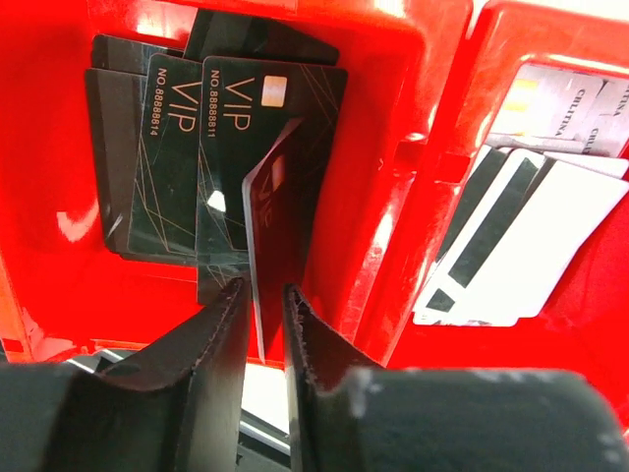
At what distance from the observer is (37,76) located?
0.122 m

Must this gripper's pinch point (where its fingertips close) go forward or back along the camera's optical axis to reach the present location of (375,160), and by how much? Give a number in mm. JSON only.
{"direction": "back", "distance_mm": 39}

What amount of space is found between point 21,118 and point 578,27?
0.460 ft

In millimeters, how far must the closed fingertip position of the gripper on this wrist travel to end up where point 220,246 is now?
49

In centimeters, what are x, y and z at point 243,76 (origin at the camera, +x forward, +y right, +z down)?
(15.0, -2.5, -5.7)

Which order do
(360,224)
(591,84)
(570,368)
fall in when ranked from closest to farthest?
(360,224)
(591,84)
(570,368)

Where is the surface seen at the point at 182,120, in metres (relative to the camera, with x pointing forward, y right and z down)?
(0.155, -0.049, -0.043)

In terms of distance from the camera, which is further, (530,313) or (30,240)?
(530,313)

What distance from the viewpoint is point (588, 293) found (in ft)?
0.646

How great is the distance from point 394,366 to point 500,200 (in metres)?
0.091

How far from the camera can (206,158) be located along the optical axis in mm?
165

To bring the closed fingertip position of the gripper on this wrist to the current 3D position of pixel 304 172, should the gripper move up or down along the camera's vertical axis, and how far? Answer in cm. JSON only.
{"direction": "up", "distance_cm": 4.4}

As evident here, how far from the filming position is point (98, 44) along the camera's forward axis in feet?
0.485

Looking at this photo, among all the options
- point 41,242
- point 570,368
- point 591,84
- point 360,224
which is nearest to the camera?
point 360,224

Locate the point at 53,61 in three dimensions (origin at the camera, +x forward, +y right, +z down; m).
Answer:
(0.129, -0.083, -0.056)

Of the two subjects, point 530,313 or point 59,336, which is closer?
point 59,336

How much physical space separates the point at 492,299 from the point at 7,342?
20.8 centimetres

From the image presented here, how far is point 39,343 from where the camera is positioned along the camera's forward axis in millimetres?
149

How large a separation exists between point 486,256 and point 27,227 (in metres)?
0.183

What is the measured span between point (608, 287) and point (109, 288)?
22.4 centimetres

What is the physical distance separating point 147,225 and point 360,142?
4.11 inches

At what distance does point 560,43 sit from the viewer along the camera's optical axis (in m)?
0.088

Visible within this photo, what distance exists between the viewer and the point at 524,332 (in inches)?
9.01

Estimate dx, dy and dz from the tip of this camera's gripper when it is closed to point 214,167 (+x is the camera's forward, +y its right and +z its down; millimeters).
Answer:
(19, -22, -46)

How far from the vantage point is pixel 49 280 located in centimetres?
15.0

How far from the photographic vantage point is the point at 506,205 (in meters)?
0.182
